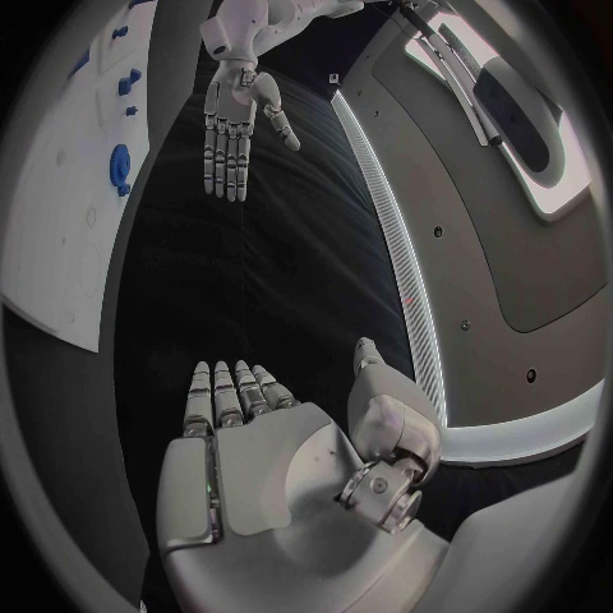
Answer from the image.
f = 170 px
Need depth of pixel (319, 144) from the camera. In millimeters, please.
1210 mm
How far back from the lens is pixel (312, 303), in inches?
30.5 in
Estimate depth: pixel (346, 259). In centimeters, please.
100.1 cm
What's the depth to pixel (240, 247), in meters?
0.642 m
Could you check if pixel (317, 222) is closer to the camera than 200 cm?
yes
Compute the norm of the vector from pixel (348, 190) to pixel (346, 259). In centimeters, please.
59.4 cm
